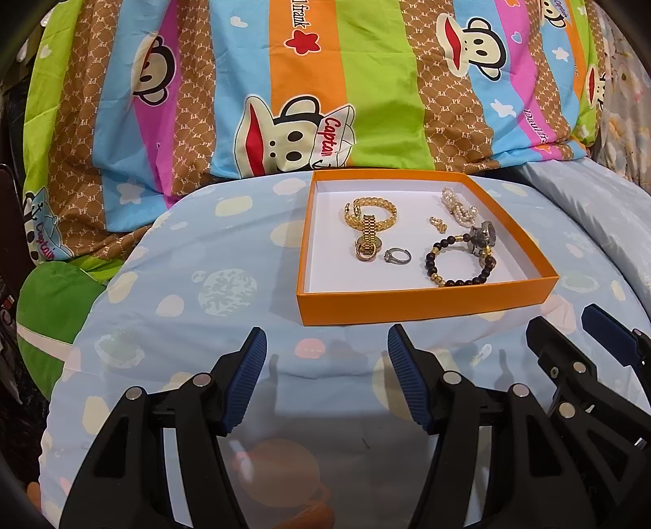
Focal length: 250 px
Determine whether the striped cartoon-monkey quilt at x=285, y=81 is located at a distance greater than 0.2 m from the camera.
Yes
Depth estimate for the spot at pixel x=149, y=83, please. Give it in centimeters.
33.7 cm
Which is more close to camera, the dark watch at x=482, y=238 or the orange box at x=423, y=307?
The orange box
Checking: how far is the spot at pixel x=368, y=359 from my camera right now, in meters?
0.144 m
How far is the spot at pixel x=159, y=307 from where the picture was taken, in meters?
0.183 m
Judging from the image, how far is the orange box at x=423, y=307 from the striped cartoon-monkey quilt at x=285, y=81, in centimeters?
41.8 cm
